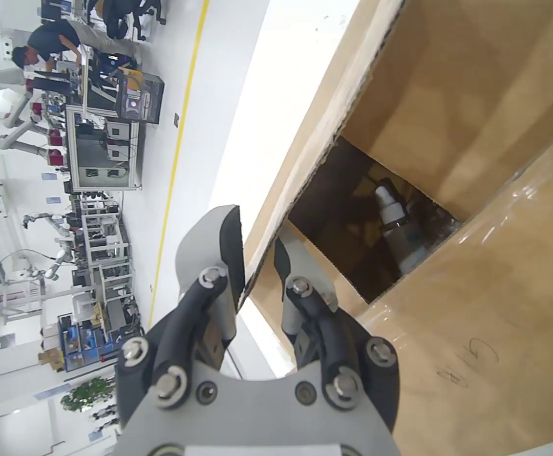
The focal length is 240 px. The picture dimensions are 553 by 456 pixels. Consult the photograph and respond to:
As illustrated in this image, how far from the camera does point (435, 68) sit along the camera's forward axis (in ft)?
0.485

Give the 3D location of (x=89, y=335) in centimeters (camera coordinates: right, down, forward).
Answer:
(-402.7, 232.7, 458.1)

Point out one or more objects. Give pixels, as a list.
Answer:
- white cap [392, 210]

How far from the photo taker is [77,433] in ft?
13.276

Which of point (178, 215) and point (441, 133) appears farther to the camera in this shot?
point (178, 215)

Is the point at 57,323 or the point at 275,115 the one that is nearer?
the point at 275,115

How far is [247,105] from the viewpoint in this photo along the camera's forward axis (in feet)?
1.654

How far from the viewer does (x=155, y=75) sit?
253.1 centimetres

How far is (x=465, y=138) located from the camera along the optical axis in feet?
0.489

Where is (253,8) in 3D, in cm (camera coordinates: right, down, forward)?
(-13.6, -132.2, 133.4)

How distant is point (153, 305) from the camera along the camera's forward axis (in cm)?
373.0

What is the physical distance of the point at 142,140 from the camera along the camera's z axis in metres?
3.068

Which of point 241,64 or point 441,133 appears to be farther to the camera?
point 241,64

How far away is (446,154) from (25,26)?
6.905 meters

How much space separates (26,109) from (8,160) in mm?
2845

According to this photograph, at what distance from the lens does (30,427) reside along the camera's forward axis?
359.5 centimetres

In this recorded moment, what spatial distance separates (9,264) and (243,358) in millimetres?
6172

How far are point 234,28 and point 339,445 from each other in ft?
6.543
